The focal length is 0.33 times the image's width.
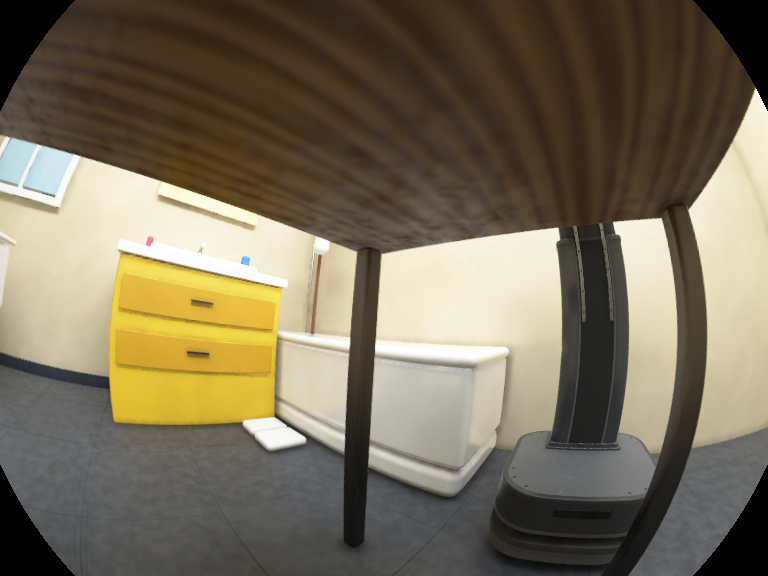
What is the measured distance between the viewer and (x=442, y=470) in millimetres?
682

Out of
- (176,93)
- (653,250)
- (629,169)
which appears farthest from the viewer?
(653,250)

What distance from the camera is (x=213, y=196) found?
31.9 cm

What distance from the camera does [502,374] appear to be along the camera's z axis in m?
1.021

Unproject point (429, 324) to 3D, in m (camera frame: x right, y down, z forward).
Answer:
(0.261, 0.209, 1.433)

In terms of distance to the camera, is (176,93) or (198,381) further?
(198,381)

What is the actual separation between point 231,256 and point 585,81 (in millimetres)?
2037

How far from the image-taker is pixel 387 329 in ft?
5.291

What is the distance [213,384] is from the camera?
103.0 centimetres

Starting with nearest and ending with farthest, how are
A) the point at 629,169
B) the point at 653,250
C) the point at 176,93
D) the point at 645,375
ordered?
the point at 176,93 → the point at 629,169 → the point at 645,375 → the point at 653,250

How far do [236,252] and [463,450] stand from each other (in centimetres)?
189.1

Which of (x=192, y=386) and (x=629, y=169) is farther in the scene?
(x=192, y=386)

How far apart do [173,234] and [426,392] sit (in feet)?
5.951

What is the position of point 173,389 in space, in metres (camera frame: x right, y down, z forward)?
(-1.007, 0.486, 0.856)

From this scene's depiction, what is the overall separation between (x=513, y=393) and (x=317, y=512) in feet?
3.271

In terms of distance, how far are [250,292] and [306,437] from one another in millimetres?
827

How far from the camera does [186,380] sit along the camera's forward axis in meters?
0.919

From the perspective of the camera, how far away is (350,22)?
96 mm

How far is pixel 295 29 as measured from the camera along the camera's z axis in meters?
0.097

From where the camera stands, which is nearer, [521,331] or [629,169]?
[629,169]

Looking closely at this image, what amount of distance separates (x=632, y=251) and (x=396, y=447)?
4.429 ft

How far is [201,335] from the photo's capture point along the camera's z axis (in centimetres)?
101.6

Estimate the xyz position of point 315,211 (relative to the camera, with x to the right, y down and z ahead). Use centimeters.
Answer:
(-10.9, -12.2, 38.3)
